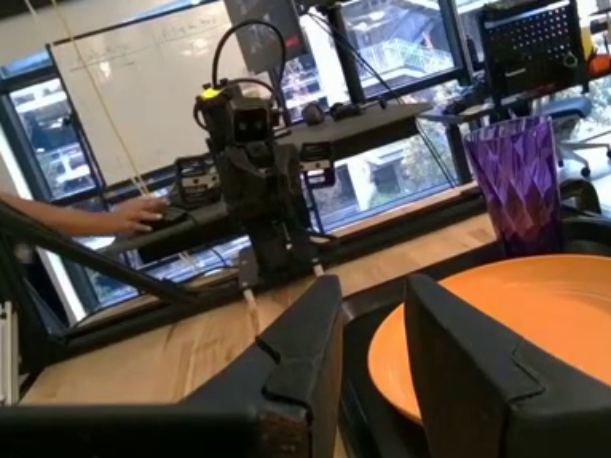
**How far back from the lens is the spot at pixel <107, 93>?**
320 centimeters

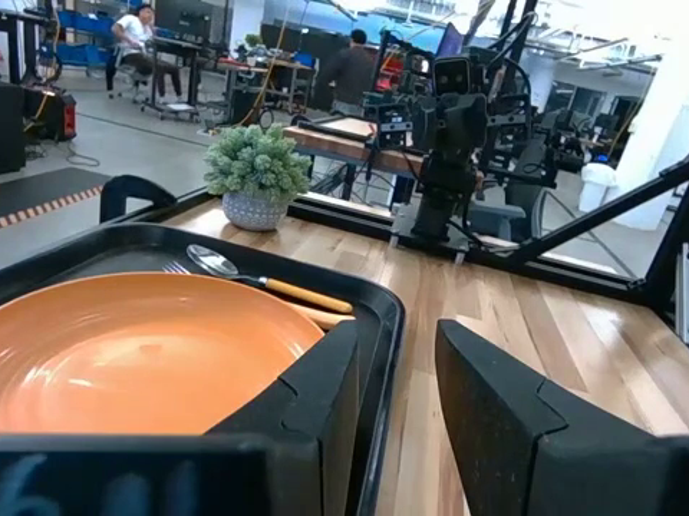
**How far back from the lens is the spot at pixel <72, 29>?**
508 centimeters

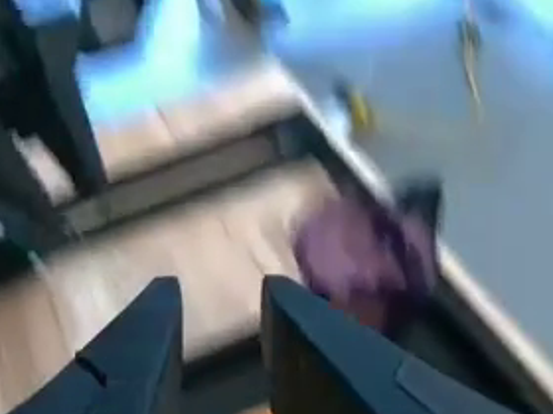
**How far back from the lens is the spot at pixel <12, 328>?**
57 centimeters

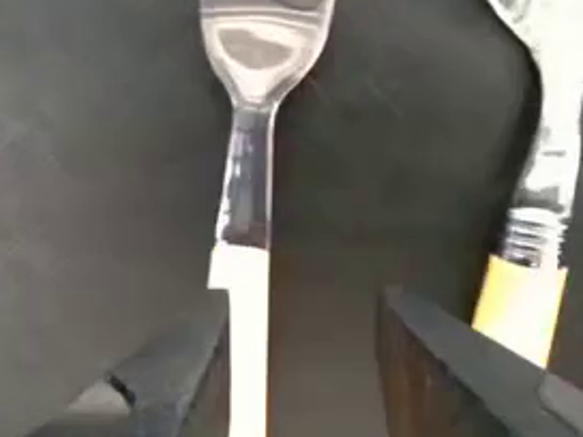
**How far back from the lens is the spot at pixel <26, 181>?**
13 centimeters

